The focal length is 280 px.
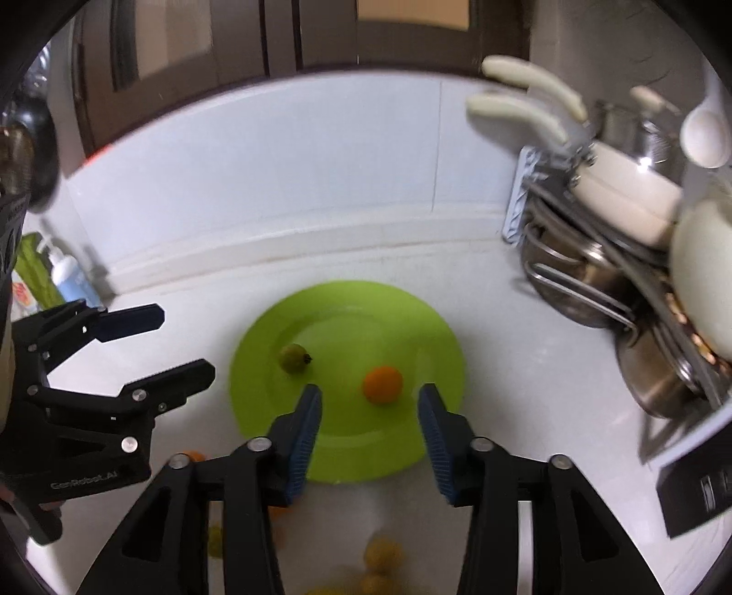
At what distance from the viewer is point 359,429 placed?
22.2cm

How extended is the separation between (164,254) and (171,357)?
0.185 m

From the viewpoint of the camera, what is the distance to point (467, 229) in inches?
15.83

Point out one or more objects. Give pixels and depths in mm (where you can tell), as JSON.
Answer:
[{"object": "lime green plate", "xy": [347, 457], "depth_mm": 198}, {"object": "small green fruit", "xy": [293, 357], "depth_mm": 248}, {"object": "blue-white bottle", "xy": [69, 274]}]

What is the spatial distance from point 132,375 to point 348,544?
315 mm

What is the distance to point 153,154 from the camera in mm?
245

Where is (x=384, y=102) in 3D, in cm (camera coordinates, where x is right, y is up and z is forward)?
(1.6, 25.3, 26.7)

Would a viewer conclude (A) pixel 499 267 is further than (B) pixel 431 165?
Yes

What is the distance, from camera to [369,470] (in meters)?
0.187

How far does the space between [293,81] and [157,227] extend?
0.938ft

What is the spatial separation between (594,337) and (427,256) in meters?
0.261

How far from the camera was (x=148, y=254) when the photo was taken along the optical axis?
0.348 m

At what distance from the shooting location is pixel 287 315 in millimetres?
297

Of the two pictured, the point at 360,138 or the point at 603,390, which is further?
the point at 360,138

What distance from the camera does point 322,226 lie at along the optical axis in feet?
1.218

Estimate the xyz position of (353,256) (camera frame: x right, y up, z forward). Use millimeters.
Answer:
(-23, 82, 393)

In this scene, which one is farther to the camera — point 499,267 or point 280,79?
point 499,267

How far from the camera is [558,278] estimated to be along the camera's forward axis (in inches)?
10.03
